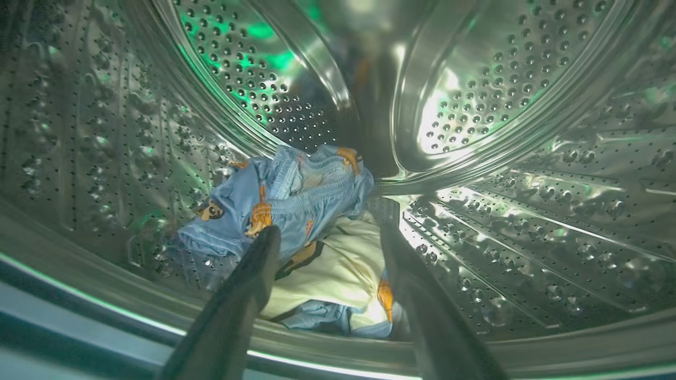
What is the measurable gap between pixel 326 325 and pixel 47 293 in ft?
0.55

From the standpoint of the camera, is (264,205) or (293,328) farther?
(264,205)

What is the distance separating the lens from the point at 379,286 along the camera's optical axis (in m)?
0.20

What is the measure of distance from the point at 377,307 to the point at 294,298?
6.5cm

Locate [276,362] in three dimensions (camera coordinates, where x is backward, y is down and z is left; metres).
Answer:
(-0.170, 0.118, 0.040)

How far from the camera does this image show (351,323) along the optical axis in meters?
0.19

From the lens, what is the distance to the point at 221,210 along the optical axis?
0.915ft

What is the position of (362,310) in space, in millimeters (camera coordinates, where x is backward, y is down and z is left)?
(-194, 94, -20)

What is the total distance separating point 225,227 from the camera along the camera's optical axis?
267mm

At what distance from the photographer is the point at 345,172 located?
279mm

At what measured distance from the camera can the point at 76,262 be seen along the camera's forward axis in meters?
0.15

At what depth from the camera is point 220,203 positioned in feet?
0.93

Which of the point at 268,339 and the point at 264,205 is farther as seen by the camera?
the point at 264,205

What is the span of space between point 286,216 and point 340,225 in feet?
0.20

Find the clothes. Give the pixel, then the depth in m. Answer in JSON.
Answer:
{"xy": [296, 211], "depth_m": 0.258}

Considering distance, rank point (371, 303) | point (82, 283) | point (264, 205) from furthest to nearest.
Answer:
1. point (264, 205)
2. point (371, 303)
3. point (82, 283)

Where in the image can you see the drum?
(475,79)

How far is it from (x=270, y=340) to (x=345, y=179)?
160mm

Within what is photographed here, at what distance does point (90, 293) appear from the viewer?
14.6cm
